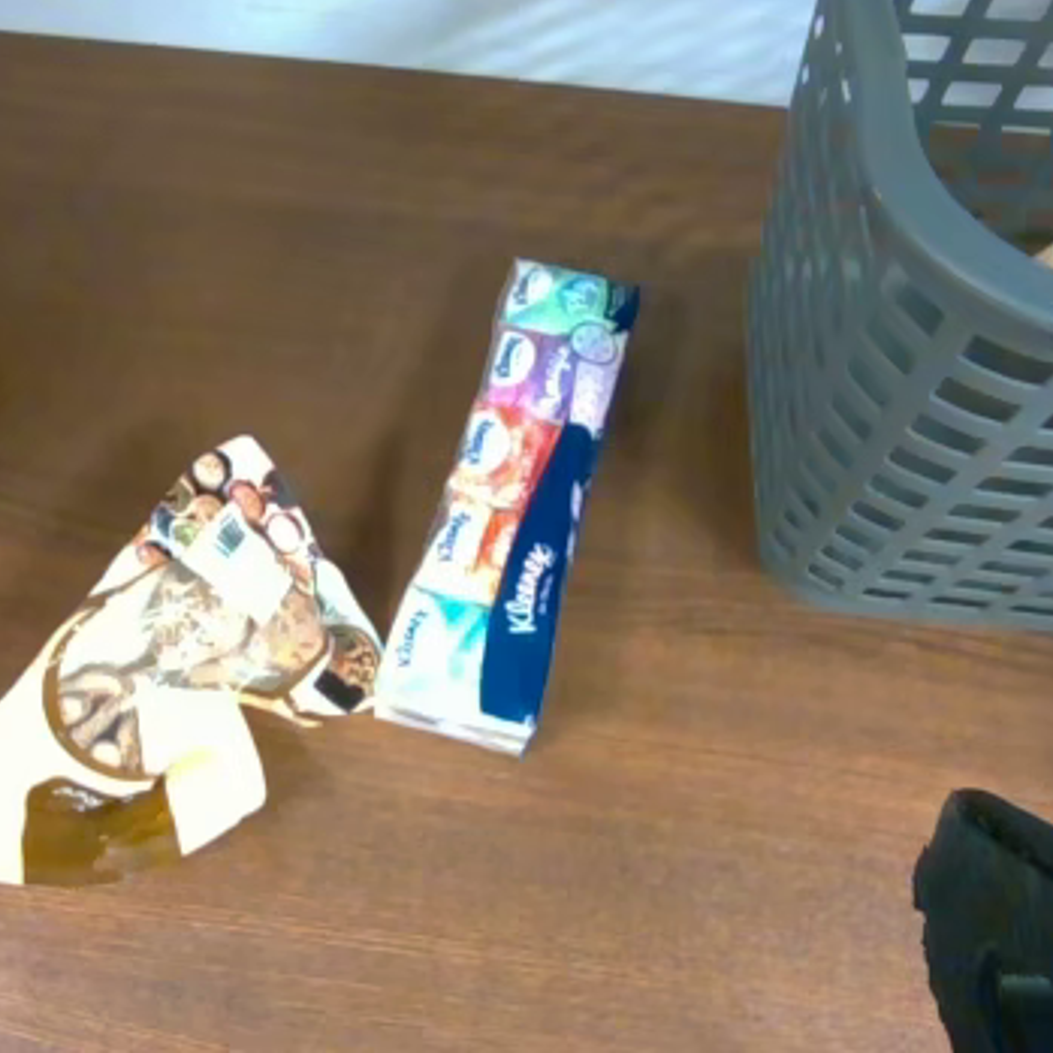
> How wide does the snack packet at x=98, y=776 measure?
The breadth of the snack packet at x=98, y=776 is about 11.7 centimeters.
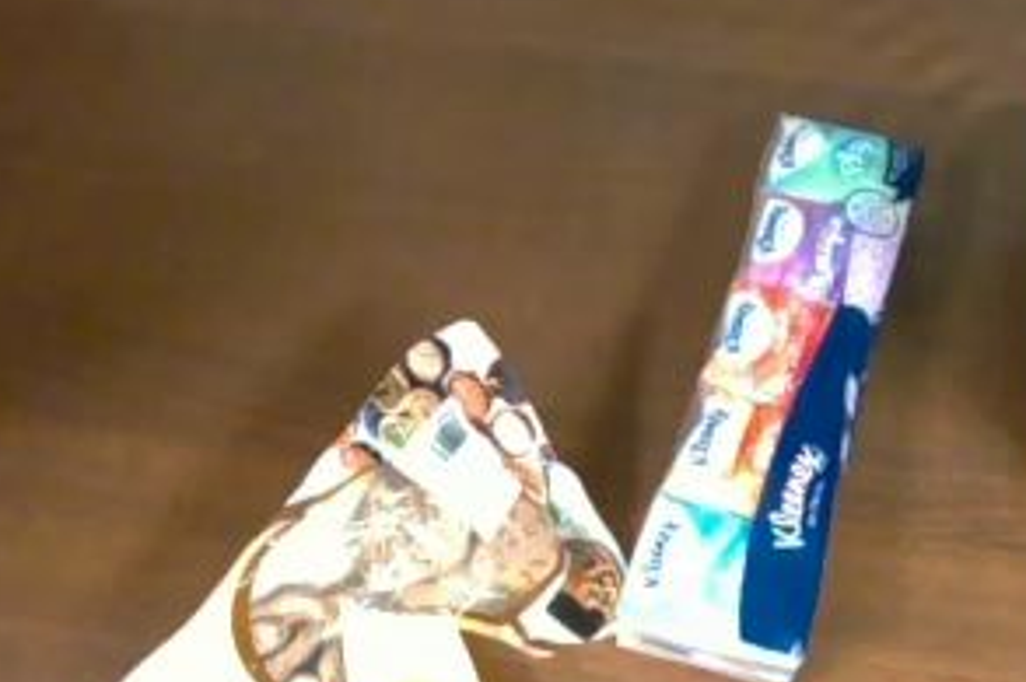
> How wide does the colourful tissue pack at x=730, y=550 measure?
The breadth of the colourful tissue pack at x=730, y=550 is about 6.5 centimeters.
